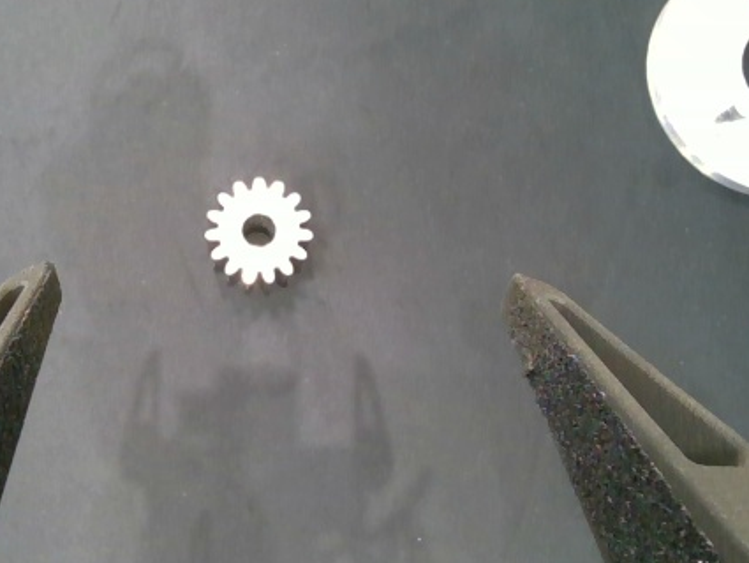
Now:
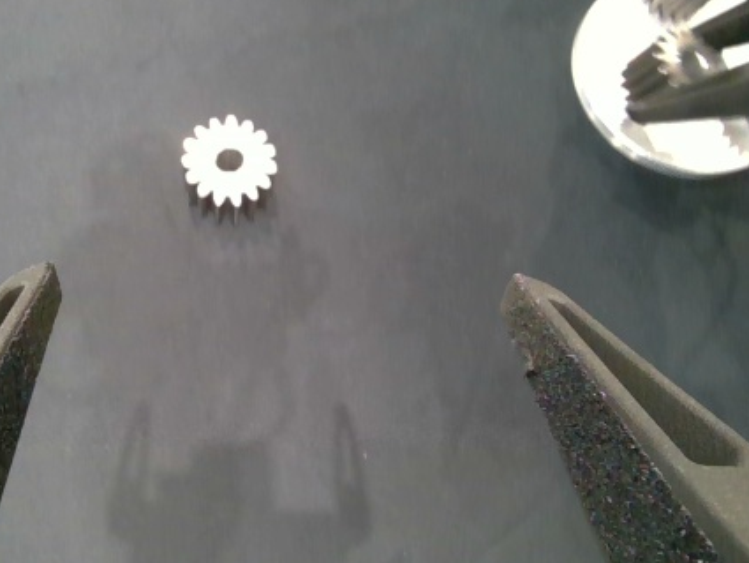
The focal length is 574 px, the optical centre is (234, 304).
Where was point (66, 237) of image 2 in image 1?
[81, 316]
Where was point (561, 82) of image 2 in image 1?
[636, 92]
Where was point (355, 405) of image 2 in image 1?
[406, 485]
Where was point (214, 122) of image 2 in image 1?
[239, 187]
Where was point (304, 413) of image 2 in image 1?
[351, 498]
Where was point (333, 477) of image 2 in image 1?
out of view
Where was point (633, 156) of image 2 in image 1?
[720, 180]
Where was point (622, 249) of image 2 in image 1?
[704, 292]
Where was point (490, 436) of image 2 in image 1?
[553, 512]
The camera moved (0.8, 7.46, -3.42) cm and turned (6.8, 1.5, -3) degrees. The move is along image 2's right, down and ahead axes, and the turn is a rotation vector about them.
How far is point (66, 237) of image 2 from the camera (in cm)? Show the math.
In image 1: (81, 316)
Lens distortion: small
Corrected for the turn = (81, 316) rotated by (-6.8, -1.5, 3) degrees = (61, 376)
Disparity in y = 376 - 237 = 139 px
Pixels from centre = 376 - 304 = 72 px
Depth = (focal length * move down - pixels from centre * move ahead) / disparity = (574 * 7.46 - 72 * (-3.42)) / 139 = (4282.04 - (-246.24)) / 139 = 4528.28 / 139 = 32.6 cm
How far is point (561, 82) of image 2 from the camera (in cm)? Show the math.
In image 1: (636, 92)
Lens distortion: small
Corrected for the turn = (636, 92) rotated by (-6.8, -1.5, 3) degrees = (610, 189)
Disparity in y = 189 - 82 = 107 px
Pixels from centre = 189 - 304 = -115 px
Depth = (focal length * move down - pixels from centre * move ahead) / disparity = (574 * 7.46 - (-115) * (-3.42)) / 107 = (4282.04 - 393.3) / 107 = 3888.74 / 107 = 36.3 cm
